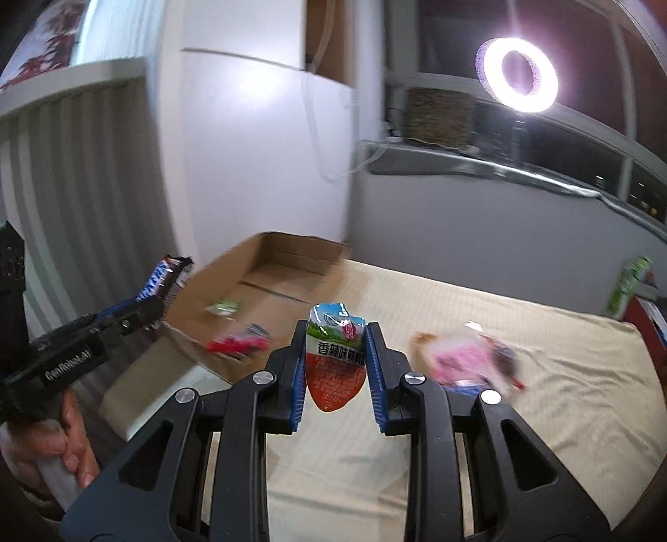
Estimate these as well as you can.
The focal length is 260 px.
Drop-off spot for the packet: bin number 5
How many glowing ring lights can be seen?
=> One
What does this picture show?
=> It shows two grippers holding packaged snacks over a cream-covered surface with an open cardboard box on it.
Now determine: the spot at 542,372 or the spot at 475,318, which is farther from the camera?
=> the spot at 475,318
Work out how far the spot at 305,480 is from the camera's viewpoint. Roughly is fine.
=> The depth is 16 cm.
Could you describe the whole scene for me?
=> A gripper holds a small snack packet with a red lower part above a surface covered in a cream cloth, where an open cardboard box and some colorful packages sit. On the left, a hand is near a second gripper that holds a dark blue and brown wrapper. Behind them are a white cabinet, a grey wall and dark windows with a bright ring light in front.
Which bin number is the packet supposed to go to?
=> Bin number 5
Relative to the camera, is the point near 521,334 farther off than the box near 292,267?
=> No
